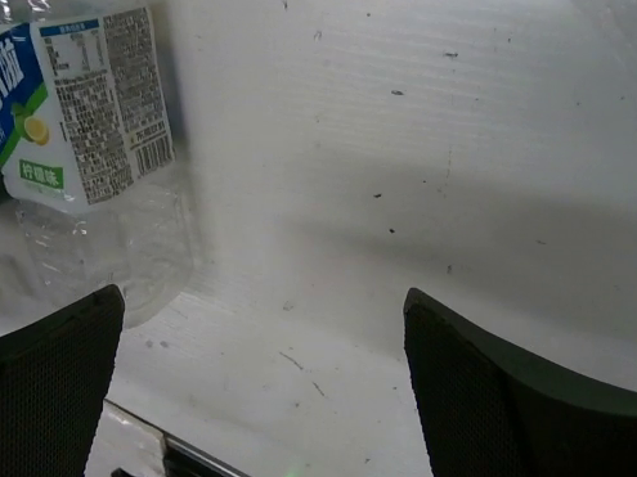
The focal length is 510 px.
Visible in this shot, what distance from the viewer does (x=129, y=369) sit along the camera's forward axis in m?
0.38

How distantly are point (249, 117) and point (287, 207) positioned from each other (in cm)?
4.3

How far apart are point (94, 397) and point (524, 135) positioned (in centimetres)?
15.1

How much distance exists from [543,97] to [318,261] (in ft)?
0.38

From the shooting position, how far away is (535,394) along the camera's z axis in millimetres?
75

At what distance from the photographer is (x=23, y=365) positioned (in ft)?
0.29

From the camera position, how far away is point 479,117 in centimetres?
17.1

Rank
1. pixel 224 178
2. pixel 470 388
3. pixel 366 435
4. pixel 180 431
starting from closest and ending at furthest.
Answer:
pixel 470 388, pixel 224 178, pixel 366 435, pixel 180 431

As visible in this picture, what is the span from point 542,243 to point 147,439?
0.36 m

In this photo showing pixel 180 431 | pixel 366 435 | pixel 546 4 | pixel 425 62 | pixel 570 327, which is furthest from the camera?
pixel 180 431

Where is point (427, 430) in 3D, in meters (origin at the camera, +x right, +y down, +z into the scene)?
(0.027, 0.047, 0.125)

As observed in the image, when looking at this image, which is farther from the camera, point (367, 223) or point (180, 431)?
point (180, 431)

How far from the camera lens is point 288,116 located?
0.20m

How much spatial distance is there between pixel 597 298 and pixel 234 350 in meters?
0.19

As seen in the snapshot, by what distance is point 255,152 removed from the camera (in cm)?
21.9

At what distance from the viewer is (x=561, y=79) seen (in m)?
0.15

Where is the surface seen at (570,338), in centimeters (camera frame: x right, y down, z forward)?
(9.6, 3.8, 19.8)

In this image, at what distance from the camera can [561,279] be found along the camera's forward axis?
18.7cm

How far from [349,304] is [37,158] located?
147 mm

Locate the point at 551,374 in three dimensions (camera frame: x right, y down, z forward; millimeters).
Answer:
(39, 23, 87)

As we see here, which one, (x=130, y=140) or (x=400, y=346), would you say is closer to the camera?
(x=130, y=140)

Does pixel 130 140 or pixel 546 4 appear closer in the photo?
pixel 546 4

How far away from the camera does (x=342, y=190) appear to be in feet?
0.69
